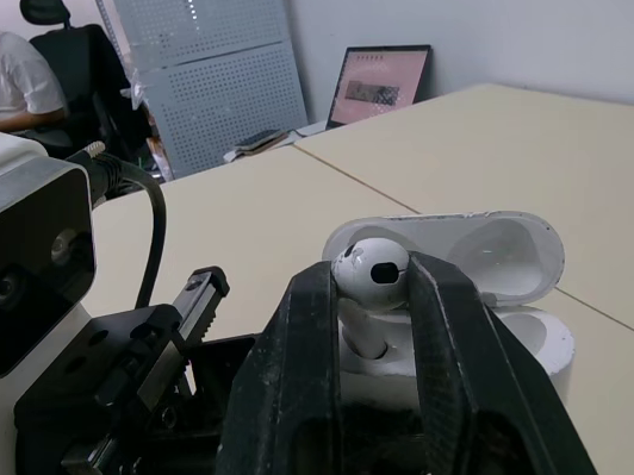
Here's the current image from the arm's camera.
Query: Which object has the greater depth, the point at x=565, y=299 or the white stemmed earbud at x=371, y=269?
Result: the point at x=565, y=299
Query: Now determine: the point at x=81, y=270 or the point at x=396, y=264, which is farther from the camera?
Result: the point at x=81, y=270
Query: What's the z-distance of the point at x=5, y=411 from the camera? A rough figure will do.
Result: 11 centimetres
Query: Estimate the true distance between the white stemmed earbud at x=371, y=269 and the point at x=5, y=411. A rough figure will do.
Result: 9 centimetres
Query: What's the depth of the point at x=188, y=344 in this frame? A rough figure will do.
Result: 14 centimetres
